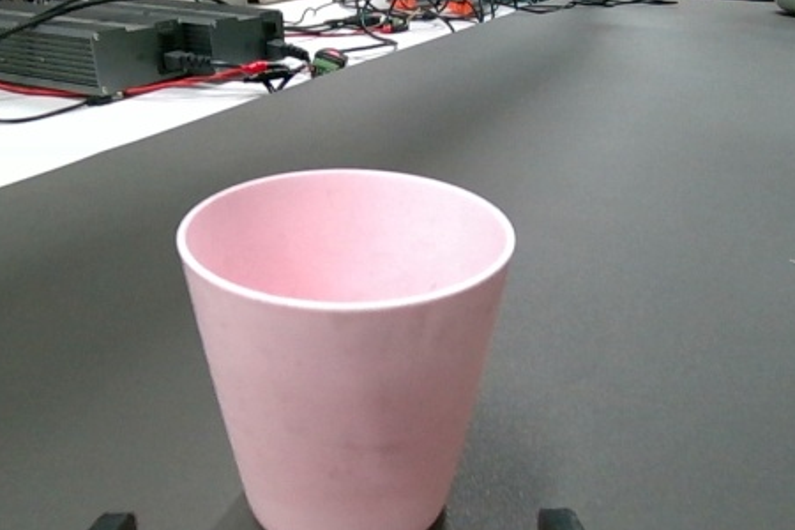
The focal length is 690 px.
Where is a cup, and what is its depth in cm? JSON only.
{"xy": [347, 290], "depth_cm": 19.4}
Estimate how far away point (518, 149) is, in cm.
49.5
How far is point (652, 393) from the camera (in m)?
0.241
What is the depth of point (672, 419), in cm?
22.8
